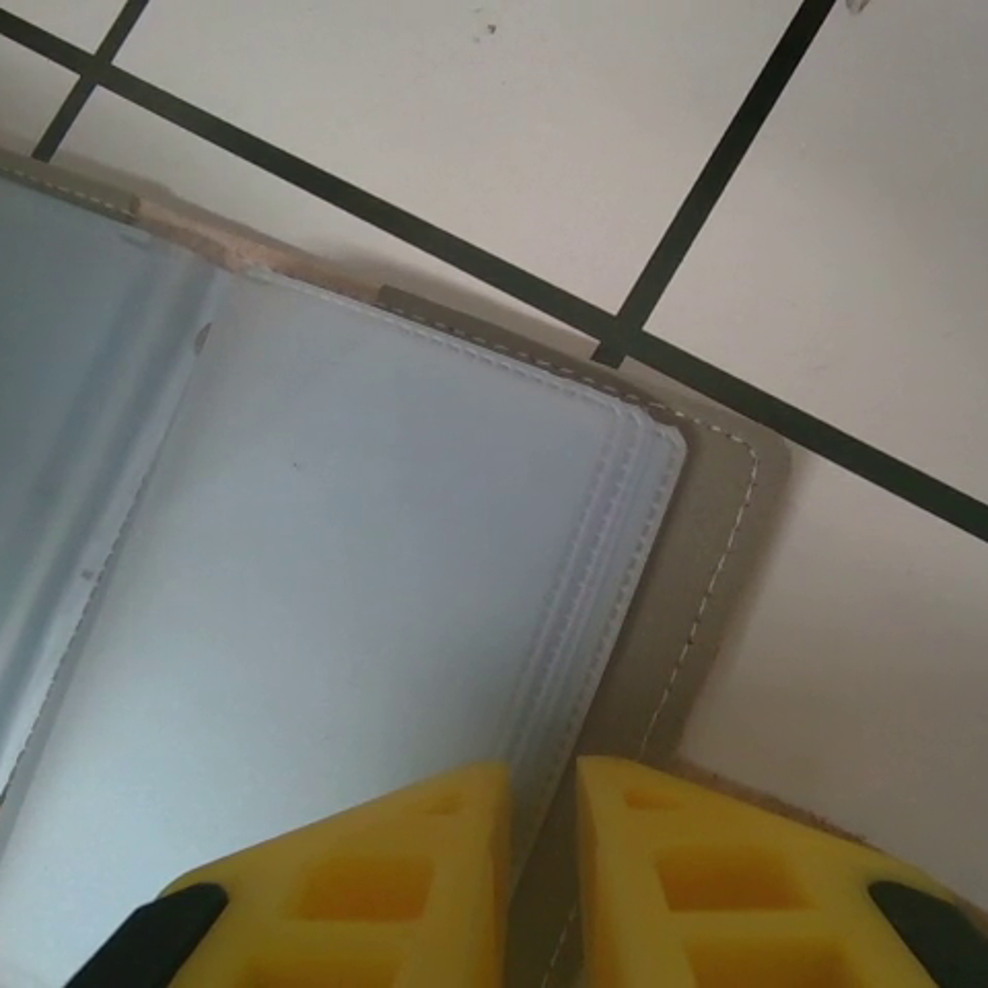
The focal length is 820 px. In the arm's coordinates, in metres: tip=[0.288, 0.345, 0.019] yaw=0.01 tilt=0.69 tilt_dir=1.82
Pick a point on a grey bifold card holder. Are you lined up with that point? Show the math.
Grey bifold card holder: pixel (245, 546)
Spot straight below the gripper: (546, 801)
Gap right in the picture ~ -0.036 m
Gap up in the picture ~ 0.030 m
Picture right, in the arm's axes = (cos(yaw), sin(yaw)) = (cos(0.01), sin(0.01)) = (1.000, 0.010)
Picture up, in the arm's axes = (-sin(yaw), cos(yaw)) = (-0.010, 1.000)
Move = gap right * picture right + gap up * picture up = -0.036 * (1.000, 0.010) + 0.030 * (-0.010, 1.000) = (-0.036, 0.030) m
Goal = tip + move = (0.288, 0.345) + (-0.036, 0.030) = (0.252, 0.375) m
Length of the move = sqrt((-0.036)**2 + 0.030**2) = 0.047 m
Lined up (within 0.02 m)? 0.047 >= 0.02, so no
